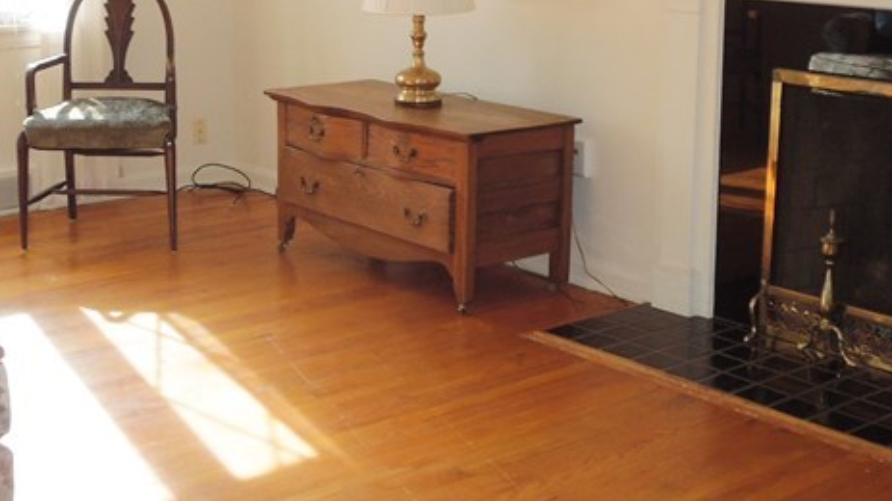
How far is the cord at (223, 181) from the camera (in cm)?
597.9
